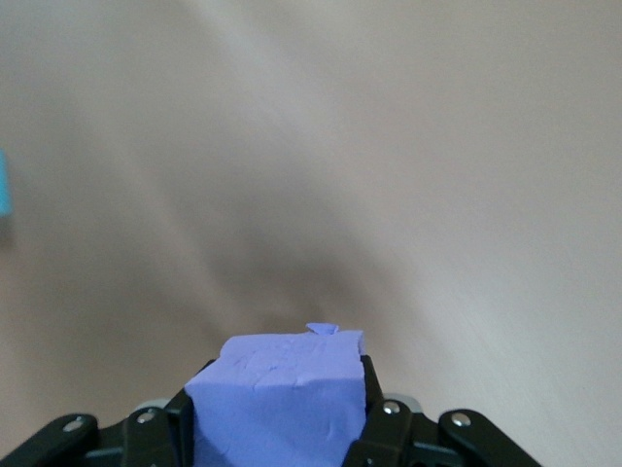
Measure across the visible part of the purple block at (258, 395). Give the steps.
Physical size ≈ 5.6 cm
Endpoints: (190, 395), (364, 395)
Size in the image = 364 - 190 = 174 px
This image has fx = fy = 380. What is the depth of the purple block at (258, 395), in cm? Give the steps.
Depth = focal length · physical size / size in the image = 380 · 5.6 / 174 = 12.2 cm
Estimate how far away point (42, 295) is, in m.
0.297
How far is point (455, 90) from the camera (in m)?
0.255
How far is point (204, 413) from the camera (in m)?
0.117
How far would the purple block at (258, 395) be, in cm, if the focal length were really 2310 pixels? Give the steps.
Depth = focal length · physical size / size in the image = 2310 · 5.6 / 174 = 74.3 cm
